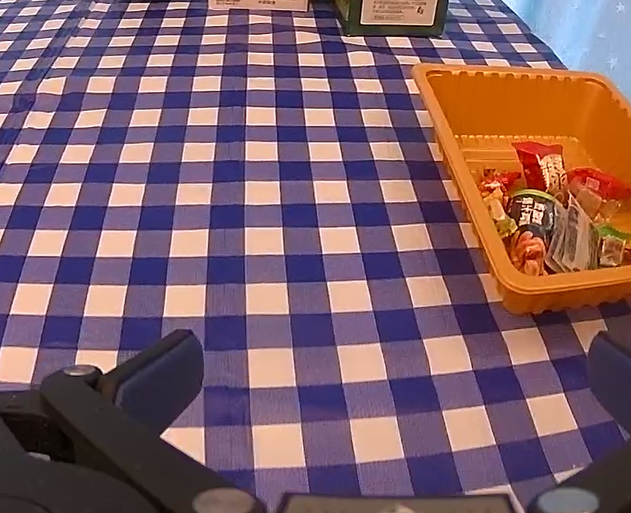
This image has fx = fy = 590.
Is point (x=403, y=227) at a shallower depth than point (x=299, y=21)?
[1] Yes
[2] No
[1] Yes

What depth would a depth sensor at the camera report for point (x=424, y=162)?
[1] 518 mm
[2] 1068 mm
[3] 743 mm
[1] 518 mm

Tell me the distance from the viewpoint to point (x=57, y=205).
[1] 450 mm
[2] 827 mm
[1] 450 mm

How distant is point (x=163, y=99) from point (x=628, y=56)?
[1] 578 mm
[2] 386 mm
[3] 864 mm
[3] 864 mm

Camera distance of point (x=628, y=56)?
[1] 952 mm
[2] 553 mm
[1] 952 mm

